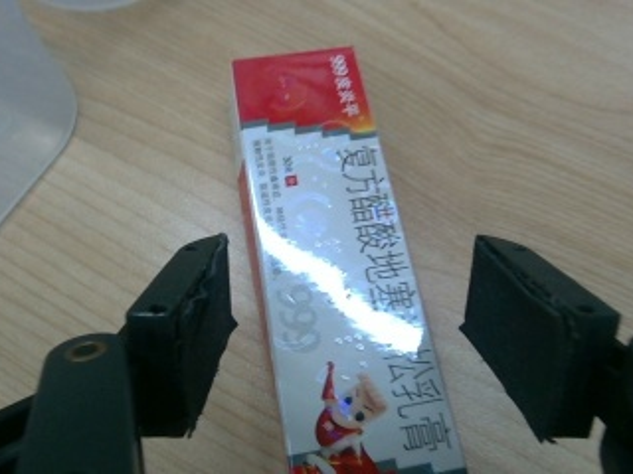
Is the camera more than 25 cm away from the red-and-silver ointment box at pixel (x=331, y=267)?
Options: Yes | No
No
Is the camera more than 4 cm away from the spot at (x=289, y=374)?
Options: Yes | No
Yes
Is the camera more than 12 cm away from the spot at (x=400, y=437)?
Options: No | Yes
No
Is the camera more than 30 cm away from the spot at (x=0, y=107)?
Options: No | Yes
No
